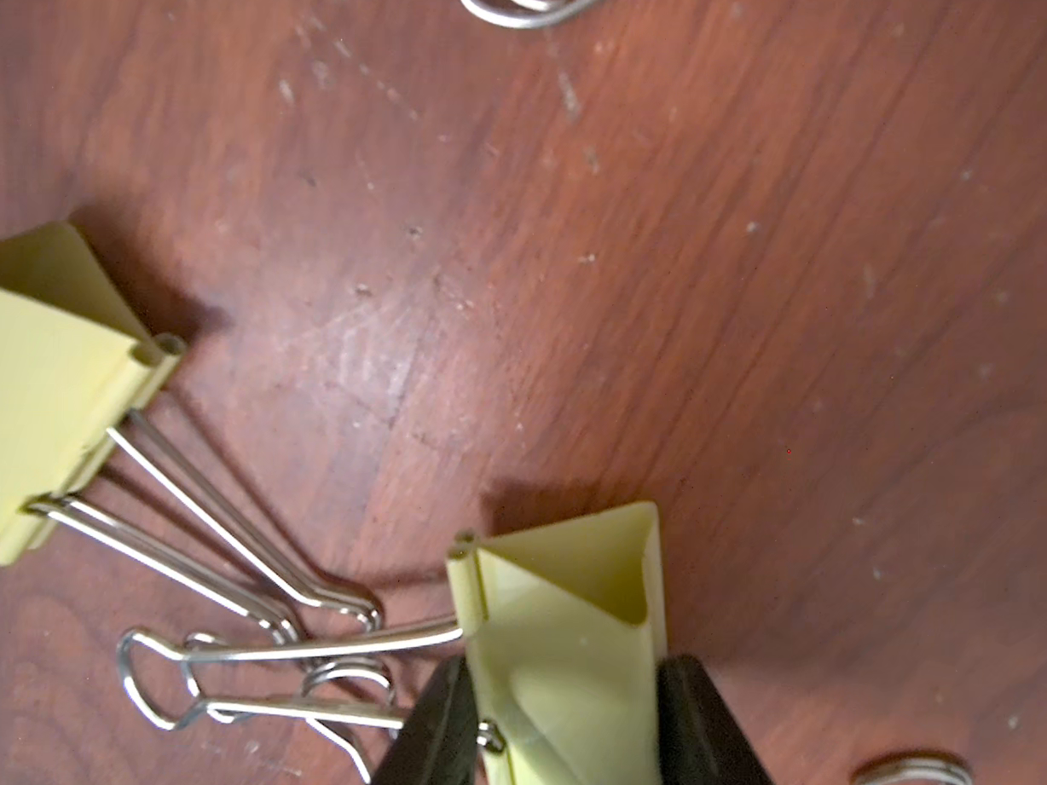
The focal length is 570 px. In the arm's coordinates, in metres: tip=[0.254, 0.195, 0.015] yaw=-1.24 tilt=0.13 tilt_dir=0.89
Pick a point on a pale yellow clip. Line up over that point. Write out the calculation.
Pale yellow clip: at (17, 360)
Going straight down, the gripper lands at: (579, 696)
Gap right in the picture ≈ -0.076 m
Gap up in the picture ≈ 0.055 m
Picture right, in the arm's axes = (cos(yaw), sin(yaw)) = (cos(-1.24), sin(-1.24)) = (0.325, -0.946)
Picture up, in the arm's axes = (-sin(yaw), cos(yaw)) = (0.946, 0.325)
Move = gap right × picture right + gap up × picture up = -0.076 × (0.325, -0.946) + 0.055 × (0.946, 0.325) = (0.027, 0.090) m
New position = tip + move = (0.254, 0.195) + (0.027, 0.090) = (0.281, 0.285) m
Length of the move = √(0.027² + 0.090²) = 0.094 m
Lined up to begin with (within 0.02 m)? 0.094 ≥ 0.02, so no
